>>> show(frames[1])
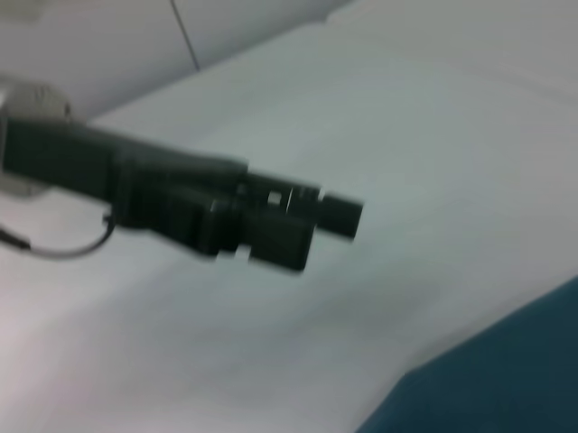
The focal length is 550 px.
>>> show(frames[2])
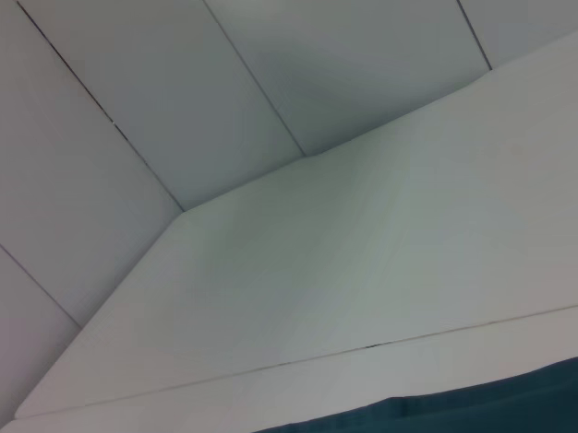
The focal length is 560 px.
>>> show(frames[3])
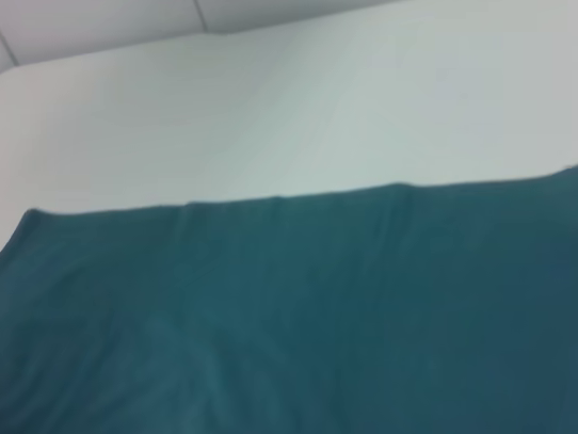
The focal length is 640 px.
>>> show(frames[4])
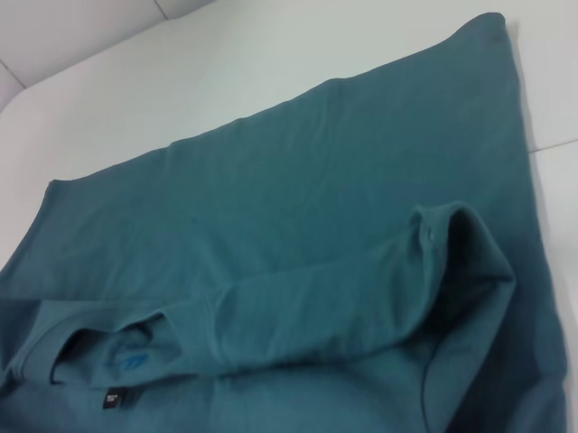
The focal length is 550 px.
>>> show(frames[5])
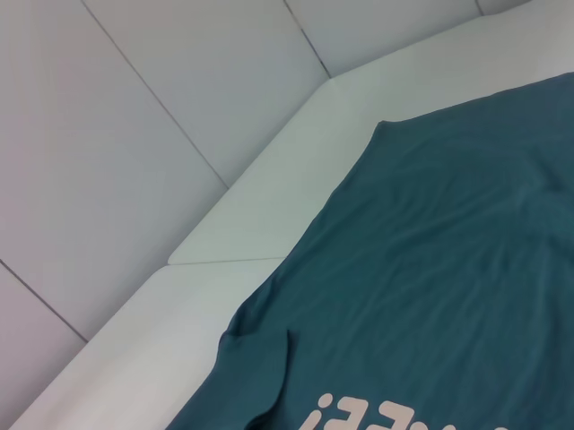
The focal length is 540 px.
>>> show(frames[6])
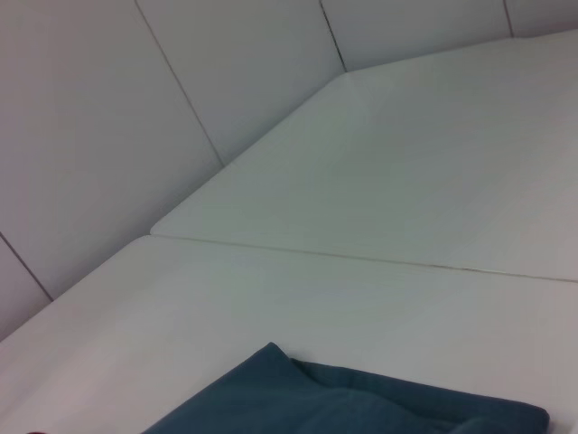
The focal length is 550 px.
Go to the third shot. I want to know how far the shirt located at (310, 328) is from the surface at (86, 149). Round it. About 44 centimetres, straight-line.
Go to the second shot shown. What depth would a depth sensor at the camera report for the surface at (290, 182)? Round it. About 104 centimetres from the camera.
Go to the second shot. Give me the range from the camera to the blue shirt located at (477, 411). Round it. Close to 39 centimetres.
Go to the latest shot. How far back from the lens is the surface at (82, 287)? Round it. 83 centimetres or so.
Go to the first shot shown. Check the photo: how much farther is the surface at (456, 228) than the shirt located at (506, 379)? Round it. It's 9 centimetres deeper.
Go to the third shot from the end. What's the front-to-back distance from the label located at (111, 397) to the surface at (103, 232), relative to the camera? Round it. Just about 17 centimetres.
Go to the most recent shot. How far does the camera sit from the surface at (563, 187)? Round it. Somewhere near 52 centimetres.
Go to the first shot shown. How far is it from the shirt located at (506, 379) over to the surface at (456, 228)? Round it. Close to 11 centimetres.
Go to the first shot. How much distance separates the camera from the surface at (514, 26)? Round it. The surface at (514, 26) sits about 56 centimetres away.
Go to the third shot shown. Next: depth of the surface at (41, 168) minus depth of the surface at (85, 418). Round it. Approximately 33 centimetres.
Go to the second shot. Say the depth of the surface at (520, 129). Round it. The camera is 70 centimetres from the surface at (520, 129).
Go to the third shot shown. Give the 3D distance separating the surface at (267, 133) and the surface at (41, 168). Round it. It comes to 28 centimetres.
